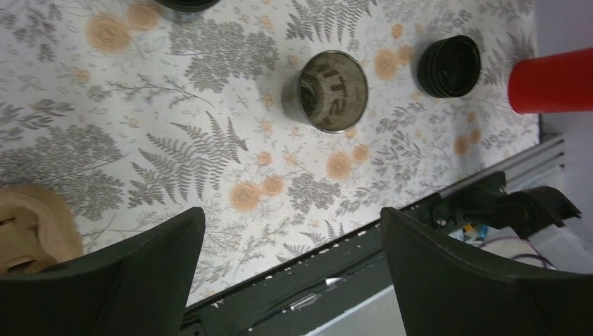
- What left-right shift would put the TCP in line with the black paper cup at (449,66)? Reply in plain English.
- Compared with the fingertips, the black paper cup at (449,66) sits off to the side by 23.7 cm right.
